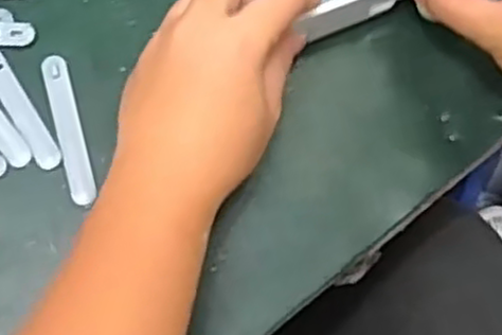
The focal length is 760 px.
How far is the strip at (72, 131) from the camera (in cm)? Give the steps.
Opposite edges: (51, 55), (87, 208)
Physical size ≈ 9.4 cm
Size in pixels = √((87 - 51)² + (208 - 55)²) = 157 px
Distance from the camera = focal length · physical size / size in pixels = 760 · 9.4 / 157 = 45.5 cm
